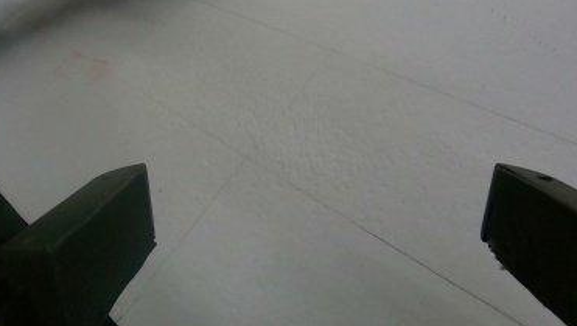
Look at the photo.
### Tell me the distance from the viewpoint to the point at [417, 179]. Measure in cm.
Its depth is about 17.7 cm.

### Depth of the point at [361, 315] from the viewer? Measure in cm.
That's 15.4 cm.

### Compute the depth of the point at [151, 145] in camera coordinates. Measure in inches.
The point at [151, 145] sits about 8.6 in away.

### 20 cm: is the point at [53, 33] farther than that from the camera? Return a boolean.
true

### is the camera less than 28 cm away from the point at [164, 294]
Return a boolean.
true

